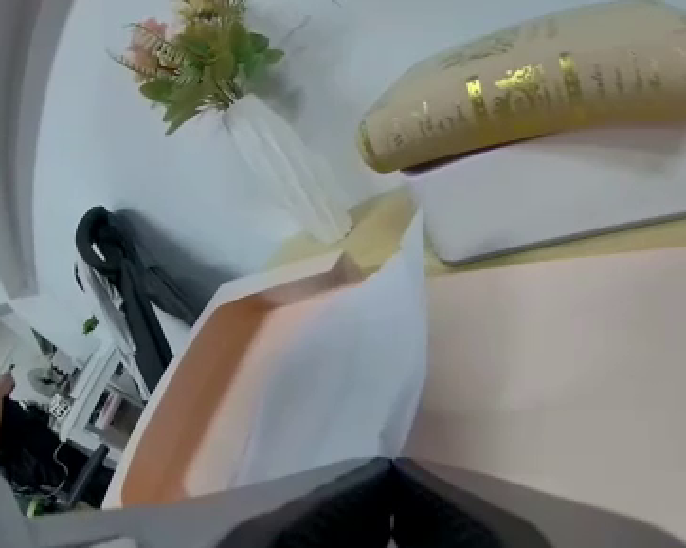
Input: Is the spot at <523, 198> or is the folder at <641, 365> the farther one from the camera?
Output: Seen from the camera, of the spot at <523, 198> and the folder at <641, 365> the further one is the spot at <523, 198>.
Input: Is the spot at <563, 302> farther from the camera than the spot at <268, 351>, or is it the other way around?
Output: From the camera's viewpoint, the farther of the spot at <563, 302> and the spot at <268, 351> is the spot at <268, 351>.
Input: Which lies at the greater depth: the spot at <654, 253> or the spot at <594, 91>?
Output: Ranking the spot at <654, 253> and the spot at <594, 91> by depth, the farther comes out as the spot at <654, 253>.
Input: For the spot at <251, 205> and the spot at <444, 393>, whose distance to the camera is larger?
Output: Out of the spot at <251, 205> and the spot at <444, 393>, the one further from the camera is the spot at <251, 205>.
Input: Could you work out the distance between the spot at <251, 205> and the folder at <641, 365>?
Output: The spot at <251, 205> and the folder at <641, 365> sit about 0.579 m from each other.
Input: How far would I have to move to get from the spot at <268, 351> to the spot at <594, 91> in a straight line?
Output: The distance from the spot at <268, 351> to the spot at <594, 91> is 0.329 m.
